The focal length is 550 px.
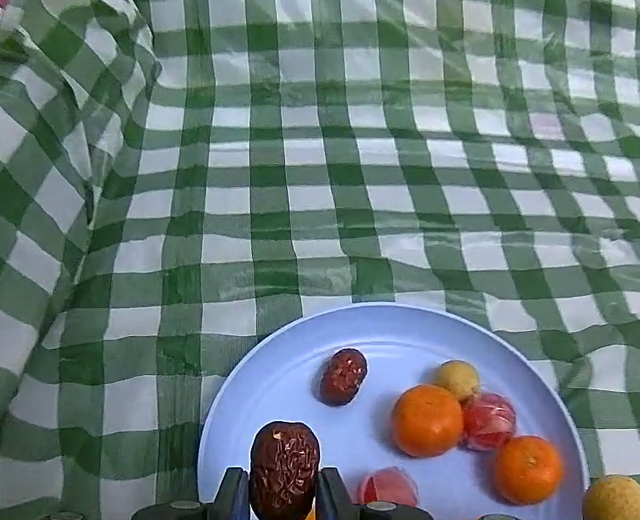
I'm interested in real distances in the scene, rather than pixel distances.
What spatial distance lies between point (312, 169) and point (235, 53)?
151 millimetres

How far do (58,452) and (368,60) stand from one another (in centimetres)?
42.0

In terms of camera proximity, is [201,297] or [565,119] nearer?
[201,297]

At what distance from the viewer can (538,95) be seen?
0.508 meters

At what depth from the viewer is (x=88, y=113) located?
1.167 ft

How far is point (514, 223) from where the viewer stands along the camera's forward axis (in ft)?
1.327

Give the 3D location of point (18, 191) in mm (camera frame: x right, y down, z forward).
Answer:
(-166, -44, 269)

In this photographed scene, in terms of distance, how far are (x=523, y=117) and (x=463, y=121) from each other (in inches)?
2.56

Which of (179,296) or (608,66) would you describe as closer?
(179,296)

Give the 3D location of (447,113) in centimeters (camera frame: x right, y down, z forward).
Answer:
(12.1, -14.2, 49.7)

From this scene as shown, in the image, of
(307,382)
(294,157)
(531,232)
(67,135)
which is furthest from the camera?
(294,157)

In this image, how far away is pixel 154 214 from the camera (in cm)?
38.1

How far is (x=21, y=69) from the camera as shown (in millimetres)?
292

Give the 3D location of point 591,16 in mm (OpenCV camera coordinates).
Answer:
(292, -273, 496)

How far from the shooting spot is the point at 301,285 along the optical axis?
13.45 inches

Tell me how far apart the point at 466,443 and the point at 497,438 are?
0.017 meters

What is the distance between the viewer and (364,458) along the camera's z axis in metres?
0.262

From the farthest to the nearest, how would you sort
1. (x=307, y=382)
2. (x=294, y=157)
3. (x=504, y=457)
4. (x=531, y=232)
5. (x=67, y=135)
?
(x=294, y=157), (x=531, y=232), (x=67, y=135), (x=307, y=382), (x=504, y=457)

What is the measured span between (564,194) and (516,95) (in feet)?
0.422

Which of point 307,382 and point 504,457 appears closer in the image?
point 504,457

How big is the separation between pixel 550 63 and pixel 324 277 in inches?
14.40

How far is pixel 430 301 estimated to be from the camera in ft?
1.131

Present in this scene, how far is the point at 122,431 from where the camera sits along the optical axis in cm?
26.4
